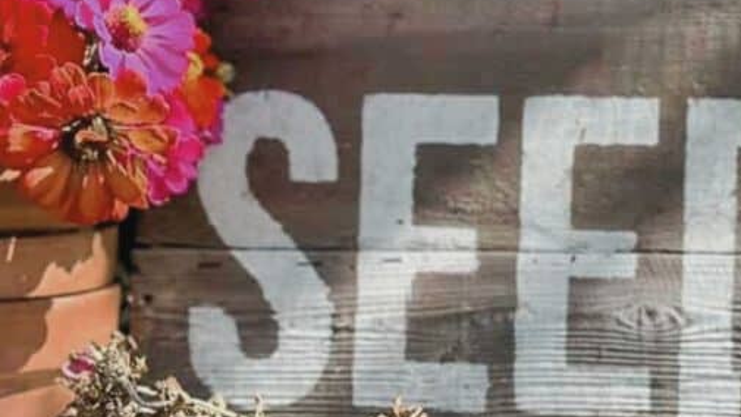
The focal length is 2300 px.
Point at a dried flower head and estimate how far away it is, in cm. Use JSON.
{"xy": [101, 388], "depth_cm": 88.9}
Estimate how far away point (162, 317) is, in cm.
107.3
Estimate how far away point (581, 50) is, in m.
1.048
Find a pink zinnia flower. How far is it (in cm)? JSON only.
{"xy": [138, 22], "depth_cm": 96.5}
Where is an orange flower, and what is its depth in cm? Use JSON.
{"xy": [203, 84], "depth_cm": 102.0}
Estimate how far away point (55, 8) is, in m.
0.955
